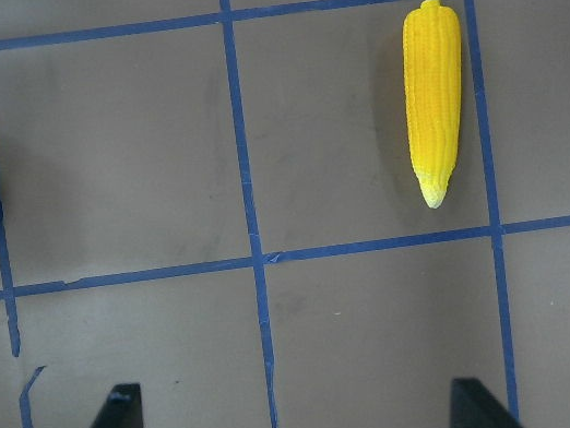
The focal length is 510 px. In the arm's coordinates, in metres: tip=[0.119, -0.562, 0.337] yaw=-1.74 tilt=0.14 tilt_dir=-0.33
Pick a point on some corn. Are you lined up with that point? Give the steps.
Corn: pixel (431, 25)
Going straight down, the gripper lands at: (264, 280)
Offset right in the image ≈ 0.152 m
Offset up in the image ≈ 0.227 m
Image right, in the arm's axes = (cos(yaw), sin(yaw)) = (cos(-1.74), sin(-1.74)) = (-0.168, -0.986)
Image up, in the arm's axes = (-sin(yaw), cos(yaw)) = (0.986, -0.168)
Move = offset right × image right + offset up × image up = 0.152 × (-0.168, -0.986) + 0.227 × (0.986, -0.168) = (0.198, -0.188) m
New position = tip + move = (0.119, -0.562) + (0.198, -0.188) = (0.317, -0.750) m
Length of the move = √(0.198² + (-0.188)²) = 0.273 m
Lined up (within 0.02 m)? 0.273 ≥ 0.02, so no
